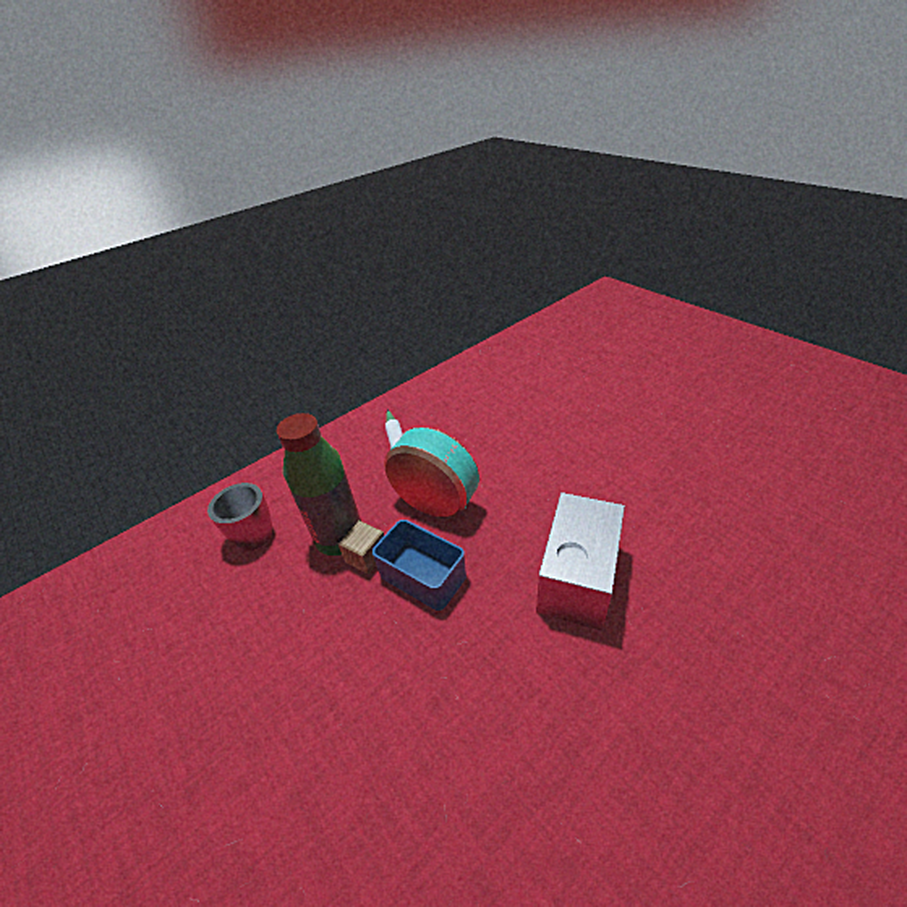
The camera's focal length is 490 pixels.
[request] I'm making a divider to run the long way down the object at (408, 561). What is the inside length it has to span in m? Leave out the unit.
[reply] 0.064
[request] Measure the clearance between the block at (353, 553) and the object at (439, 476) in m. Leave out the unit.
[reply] 0.048
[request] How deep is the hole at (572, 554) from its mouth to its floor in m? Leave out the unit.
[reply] 0.005
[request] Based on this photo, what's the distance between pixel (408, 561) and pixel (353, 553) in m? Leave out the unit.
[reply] 0.049
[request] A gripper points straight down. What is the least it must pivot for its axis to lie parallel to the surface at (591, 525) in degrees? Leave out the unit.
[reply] 90
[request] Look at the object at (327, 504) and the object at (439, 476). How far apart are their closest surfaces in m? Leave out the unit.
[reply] 0.036
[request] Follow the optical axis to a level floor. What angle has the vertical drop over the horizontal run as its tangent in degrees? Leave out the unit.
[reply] 43
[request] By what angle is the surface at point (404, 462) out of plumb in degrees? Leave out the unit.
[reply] 1
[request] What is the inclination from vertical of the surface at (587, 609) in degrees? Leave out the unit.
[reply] 0
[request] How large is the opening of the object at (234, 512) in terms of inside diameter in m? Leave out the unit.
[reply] 0.038
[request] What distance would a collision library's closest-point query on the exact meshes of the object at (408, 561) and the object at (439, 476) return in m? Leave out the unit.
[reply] 0.033
